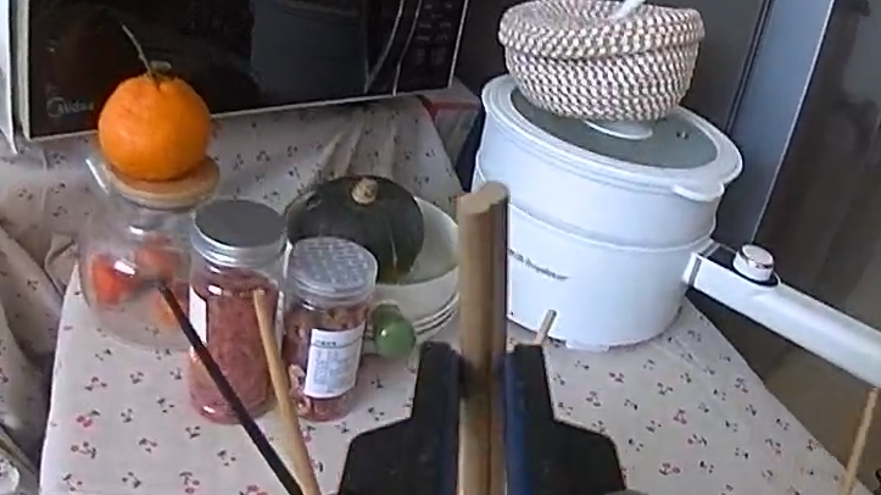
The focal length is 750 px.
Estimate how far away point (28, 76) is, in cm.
48.7
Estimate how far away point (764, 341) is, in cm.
108.4
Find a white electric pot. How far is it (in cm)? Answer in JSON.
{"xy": [609, 201], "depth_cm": 56.8}
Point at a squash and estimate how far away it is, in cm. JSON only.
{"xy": [373, 212], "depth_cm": 57.5}
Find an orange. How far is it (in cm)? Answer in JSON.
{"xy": [156, 131], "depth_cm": 47.0}
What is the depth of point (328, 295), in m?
0.454
